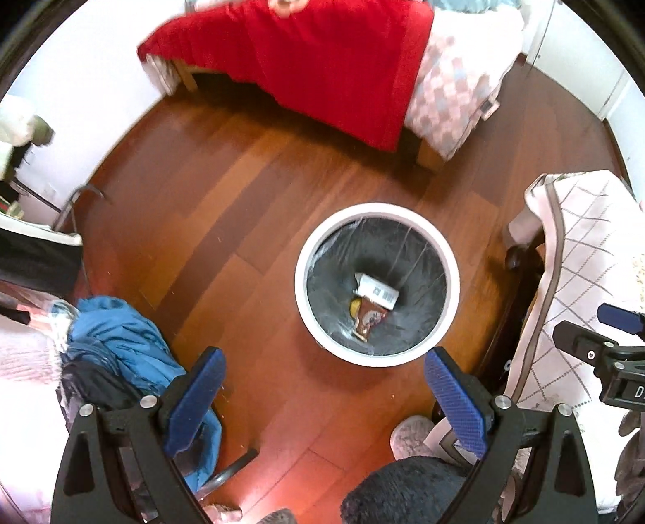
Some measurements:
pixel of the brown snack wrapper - x=365, y=319
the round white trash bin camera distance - 39 cm
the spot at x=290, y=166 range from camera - 77 cm
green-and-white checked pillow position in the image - Not in this picture
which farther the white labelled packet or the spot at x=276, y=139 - The spot at x=276, y=139
